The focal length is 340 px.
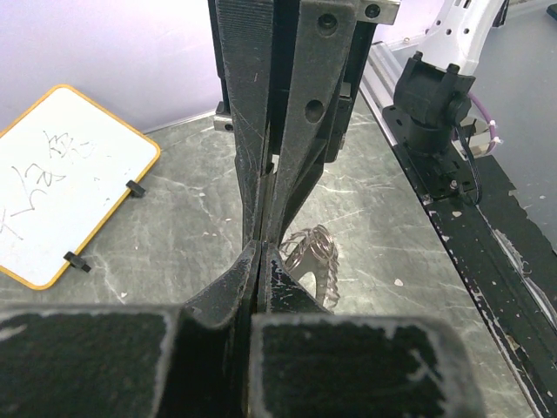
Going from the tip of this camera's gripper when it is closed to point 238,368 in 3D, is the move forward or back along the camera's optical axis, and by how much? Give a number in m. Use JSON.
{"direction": "back", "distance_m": 0.088}

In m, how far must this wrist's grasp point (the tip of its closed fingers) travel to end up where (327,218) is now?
0.36

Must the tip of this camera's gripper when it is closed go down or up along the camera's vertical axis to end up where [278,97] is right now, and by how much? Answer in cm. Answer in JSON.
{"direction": "up", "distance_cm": 6.6}

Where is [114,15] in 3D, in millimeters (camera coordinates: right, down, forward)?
(-270, -325, 558)

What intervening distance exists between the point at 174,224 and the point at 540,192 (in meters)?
0.53

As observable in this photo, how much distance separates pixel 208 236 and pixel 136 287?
0.420 feet

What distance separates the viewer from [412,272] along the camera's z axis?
43.1cm

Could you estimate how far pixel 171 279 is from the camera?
1.621 ft

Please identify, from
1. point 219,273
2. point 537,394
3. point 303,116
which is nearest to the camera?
point 303,116

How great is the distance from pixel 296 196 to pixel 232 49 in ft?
0.27

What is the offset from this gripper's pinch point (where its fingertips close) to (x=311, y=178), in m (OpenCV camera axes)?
(0.018, -0.038, 0.044)

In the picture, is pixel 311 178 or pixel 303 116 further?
pixel 311 178

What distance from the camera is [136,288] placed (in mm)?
498

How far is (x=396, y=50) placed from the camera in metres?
0.68

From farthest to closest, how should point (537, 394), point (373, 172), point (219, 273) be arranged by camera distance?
point (373, 172), point (219, 273), point (537, 394)

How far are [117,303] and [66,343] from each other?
0.52m

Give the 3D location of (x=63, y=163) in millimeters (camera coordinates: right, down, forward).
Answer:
(-351, -79, 553)

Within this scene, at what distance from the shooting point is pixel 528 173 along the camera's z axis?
0.47 m

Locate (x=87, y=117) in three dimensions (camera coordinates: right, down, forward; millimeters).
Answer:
(-330, -162, 586)

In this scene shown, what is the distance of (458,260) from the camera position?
426 mm

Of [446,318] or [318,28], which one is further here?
[446,318]

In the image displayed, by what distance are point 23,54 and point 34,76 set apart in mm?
40

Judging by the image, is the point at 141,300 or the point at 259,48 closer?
the point at 259,48

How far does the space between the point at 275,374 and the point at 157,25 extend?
680mm

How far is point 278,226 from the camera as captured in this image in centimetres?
15.6

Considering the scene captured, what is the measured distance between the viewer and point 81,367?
1.22 inches

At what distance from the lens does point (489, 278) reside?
1.335ft
